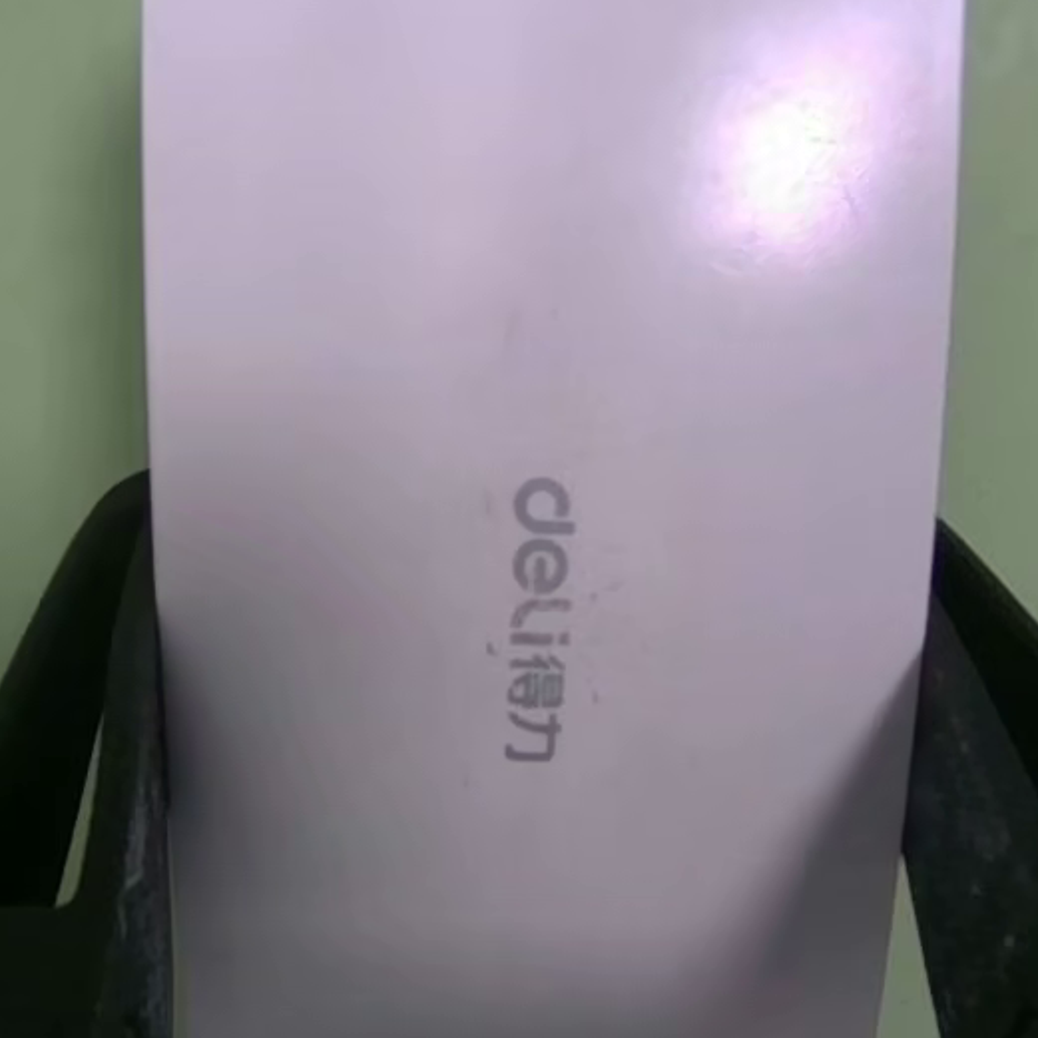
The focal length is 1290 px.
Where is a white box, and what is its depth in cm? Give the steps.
Pixel: (542, 329)
Endpoints: (152, 533), (931, 533)
Size in the image = 931 − 152 = 779 px
Real size ≈ 6.7 cm
Depth = focal length × real size / size in the image = 1290 × 6.7 / 779 = 11.1 cm
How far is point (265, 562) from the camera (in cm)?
11.3
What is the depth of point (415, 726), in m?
0.115
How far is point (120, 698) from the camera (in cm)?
10.3
